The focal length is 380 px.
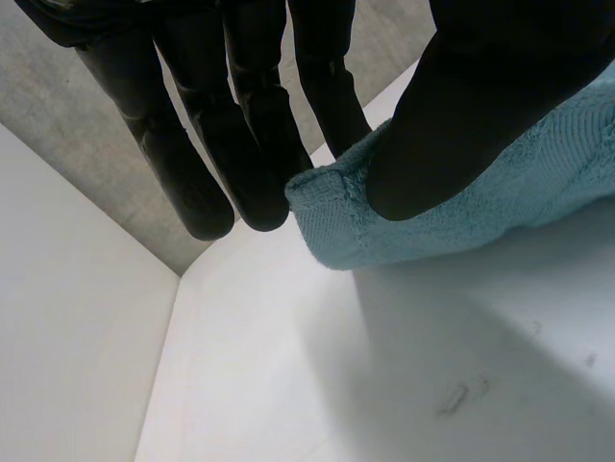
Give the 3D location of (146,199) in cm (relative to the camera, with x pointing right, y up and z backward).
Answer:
(-28.6, 6.1, -66.4)

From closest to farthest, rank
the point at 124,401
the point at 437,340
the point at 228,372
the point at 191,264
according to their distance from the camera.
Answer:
1. the point at 437,340
2. the point at 228,372
3. the point at 124,401
4. the point at 191,264

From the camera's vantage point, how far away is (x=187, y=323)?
48.3 cm

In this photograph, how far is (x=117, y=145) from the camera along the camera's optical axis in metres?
0.63

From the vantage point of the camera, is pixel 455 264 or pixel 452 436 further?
pixel 455 264

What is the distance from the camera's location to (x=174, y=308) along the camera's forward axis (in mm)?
583

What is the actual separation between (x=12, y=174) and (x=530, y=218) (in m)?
0.61

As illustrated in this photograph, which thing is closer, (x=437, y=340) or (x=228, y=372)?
(x=437, y=340)

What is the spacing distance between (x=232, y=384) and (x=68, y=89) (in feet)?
1.80

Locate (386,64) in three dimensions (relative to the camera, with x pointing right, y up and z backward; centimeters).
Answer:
(14.0, 30.3, -67.2)

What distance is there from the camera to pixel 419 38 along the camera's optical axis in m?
0.67

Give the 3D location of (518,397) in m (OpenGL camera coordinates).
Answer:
(0.083, -0.064, -0.147)

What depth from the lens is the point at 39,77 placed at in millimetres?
574

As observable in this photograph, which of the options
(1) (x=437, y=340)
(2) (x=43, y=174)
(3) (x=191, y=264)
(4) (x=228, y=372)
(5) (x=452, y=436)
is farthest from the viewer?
(3) (x=191, y=264)

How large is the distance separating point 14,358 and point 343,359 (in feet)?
0.99

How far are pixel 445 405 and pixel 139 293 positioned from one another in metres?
0.49

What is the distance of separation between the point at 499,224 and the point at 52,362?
0.40 meters

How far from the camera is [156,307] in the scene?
1.827ft

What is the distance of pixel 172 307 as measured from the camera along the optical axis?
0.59 metres

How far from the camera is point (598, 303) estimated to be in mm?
151

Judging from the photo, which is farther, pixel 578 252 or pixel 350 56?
pixel 350 56

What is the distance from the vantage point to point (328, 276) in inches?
12.43

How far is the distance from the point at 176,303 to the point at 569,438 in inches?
21.91
